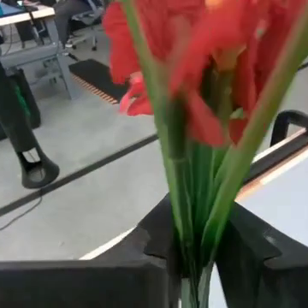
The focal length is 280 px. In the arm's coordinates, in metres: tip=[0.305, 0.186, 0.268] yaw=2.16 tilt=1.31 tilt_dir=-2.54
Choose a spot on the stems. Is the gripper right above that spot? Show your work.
Stems: pixel (192, 205)
Spot straight below the gripper: (196, 204)
Offset right in the picture ≈ -0.003 m
Offset up in the picture ≈ -0.022 m
Picture right, in the arm's axes = (cos(yaw), sin(yaw)) = (cos(2.16), sin(2.16)) = (-0.556, 0.831)
Picture up, in the arm's axes = (-sin(yaw), cos(yaw)) = (-0.831, -0.556)
Move = offset right · picture right + offset up · picture up = -0.003 · (-0.556, 0.831) + (-0.022) · (-0.831, -0.556) = (0.020, 0.010) m
Target = tip + move = (0.305, 0.186) + (0.020, 0.010) = (0.325, 0.196) m
Length of the move = √(0.020² + 0.010²) = 0.022 m
Lined up (within 0.02 m)? 0.022 ≥ 0.02, so no
